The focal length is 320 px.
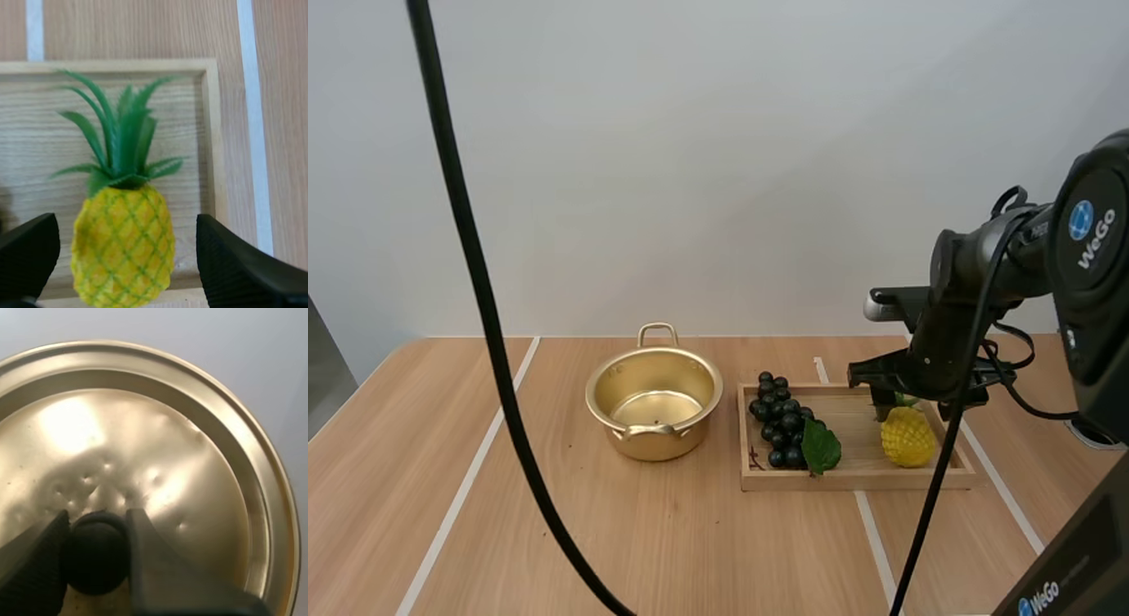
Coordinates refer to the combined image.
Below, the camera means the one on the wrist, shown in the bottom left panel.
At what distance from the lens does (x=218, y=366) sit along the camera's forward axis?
510mm

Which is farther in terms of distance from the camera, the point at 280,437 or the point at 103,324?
the point at 280,437

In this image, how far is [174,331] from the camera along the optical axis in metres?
0.476

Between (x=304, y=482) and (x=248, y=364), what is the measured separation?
0.247 metres

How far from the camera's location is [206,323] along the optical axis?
19.34 inches

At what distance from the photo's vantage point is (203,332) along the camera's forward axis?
49.2cm

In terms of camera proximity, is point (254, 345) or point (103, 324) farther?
point (254, 345)

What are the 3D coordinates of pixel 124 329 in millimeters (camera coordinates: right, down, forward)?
(-42, -193, 451)

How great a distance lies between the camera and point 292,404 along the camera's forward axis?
569 millimetres

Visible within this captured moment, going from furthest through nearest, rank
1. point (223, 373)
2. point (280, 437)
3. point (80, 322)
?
1. point (280, 437)
2. point (223, 373)
3. point (80, 322)

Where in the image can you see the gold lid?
[90, 483]

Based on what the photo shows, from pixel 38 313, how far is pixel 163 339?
7.19 inches

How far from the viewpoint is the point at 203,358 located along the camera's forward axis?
1.639 feet

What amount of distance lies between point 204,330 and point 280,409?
0.642 ft

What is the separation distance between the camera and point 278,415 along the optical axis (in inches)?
22.19

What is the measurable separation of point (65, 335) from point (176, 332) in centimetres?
16.6

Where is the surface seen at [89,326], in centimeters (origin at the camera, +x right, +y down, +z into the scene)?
(-9.1, -19.0, 43.4)

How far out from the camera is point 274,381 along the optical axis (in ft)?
1.801
